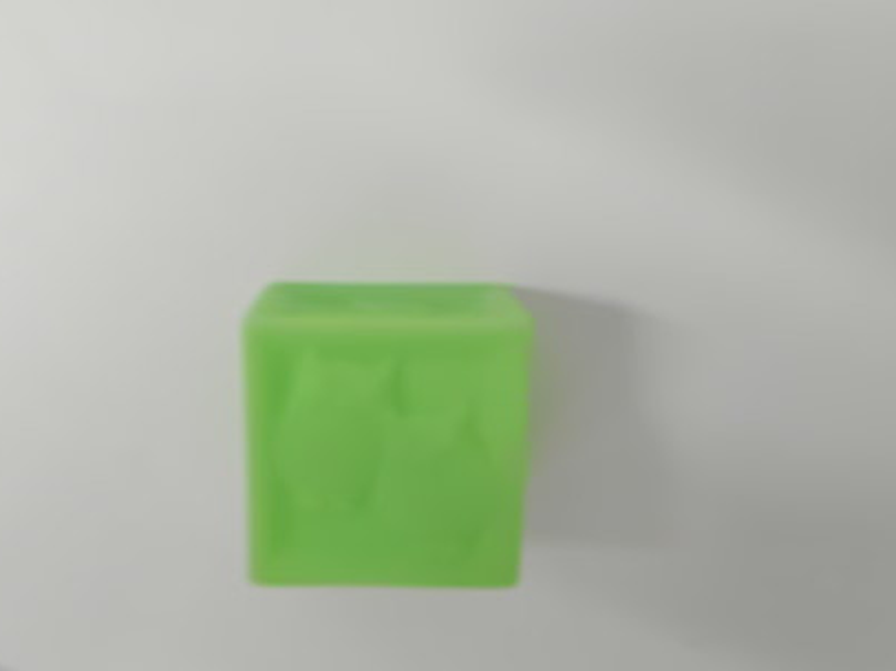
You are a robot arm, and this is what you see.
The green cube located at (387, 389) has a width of 5 centimeters.
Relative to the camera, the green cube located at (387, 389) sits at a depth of 22 centimeters.
